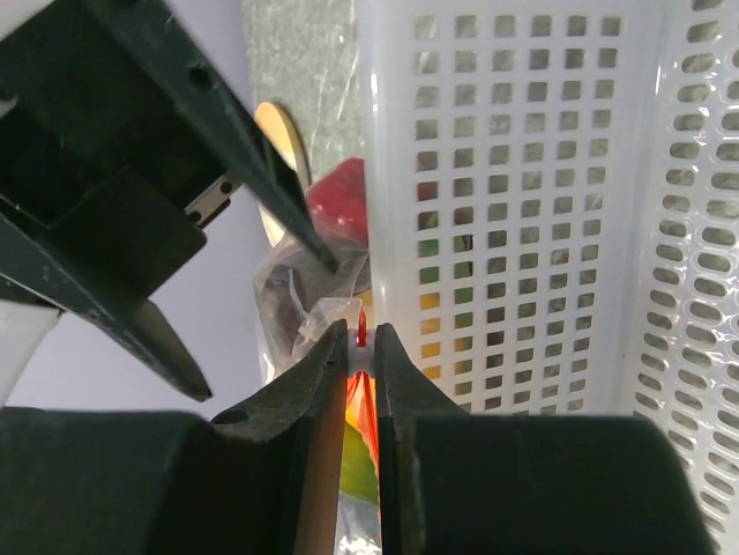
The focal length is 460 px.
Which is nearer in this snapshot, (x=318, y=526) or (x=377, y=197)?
(x=318, y=526)

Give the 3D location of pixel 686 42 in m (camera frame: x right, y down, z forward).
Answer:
(0.106, -0.080, 0.154)

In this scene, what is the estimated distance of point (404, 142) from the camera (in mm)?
153

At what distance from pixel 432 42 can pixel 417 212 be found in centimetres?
5.5

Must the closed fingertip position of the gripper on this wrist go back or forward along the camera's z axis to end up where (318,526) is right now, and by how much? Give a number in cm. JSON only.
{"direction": "back", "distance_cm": 7.8}

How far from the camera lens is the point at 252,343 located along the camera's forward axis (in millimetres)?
855

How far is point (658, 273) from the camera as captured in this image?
179 mm

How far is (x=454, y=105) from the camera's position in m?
0.153

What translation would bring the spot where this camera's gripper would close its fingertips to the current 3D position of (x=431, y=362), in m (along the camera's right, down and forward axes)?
(0.027, 0.017, 0.033)

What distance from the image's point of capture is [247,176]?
0.510 ft

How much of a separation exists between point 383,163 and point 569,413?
14.4 cm

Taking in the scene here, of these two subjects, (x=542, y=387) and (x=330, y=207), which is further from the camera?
(x=330, y=207)

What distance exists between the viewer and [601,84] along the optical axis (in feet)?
0.537

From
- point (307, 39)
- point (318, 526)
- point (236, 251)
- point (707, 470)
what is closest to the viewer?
point (318, 526)

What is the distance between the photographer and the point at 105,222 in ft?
0.587

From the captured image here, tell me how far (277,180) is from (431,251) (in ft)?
0.199

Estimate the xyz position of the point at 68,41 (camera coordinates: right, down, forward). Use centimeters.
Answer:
(-10.5, -7.9, 15.2)

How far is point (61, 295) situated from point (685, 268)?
0.221m

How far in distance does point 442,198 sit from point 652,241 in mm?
88

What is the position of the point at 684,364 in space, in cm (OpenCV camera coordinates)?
(12.1, 3.5, 17.7)

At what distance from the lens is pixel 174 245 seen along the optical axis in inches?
7.70

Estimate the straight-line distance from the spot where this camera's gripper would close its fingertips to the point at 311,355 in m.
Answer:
0.040

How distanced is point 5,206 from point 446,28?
15.5cm

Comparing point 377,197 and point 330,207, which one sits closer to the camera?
point 377,197

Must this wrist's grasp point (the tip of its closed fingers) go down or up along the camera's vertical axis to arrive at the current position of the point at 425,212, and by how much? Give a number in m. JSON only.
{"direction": "up", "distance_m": 0.041}

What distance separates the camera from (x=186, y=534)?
31 millimetres

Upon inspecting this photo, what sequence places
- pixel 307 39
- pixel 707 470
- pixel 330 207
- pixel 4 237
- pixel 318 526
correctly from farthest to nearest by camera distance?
pixel 307 39 → pixel 330 207 → pixel 707 470 → pixel 4 237 → pixel 318 526
